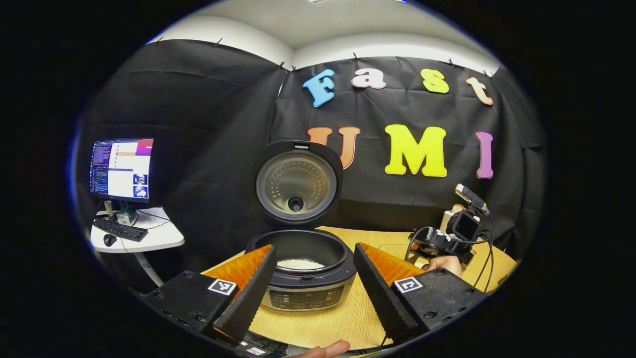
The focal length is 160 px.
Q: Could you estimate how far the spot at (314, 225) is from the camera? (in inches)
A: 15.1 in
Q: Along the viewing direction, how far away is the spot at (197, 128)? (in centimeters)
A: 62.4 cm
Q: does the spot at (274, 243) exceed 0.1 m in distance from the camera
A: yes
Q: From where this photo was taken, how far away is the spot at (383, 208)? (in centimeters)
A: 72.0 cm
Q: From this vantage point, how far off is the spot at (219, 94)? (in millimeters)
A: 659 mm
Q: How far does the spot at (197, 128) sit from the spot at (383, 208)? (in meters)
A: 1.088 m
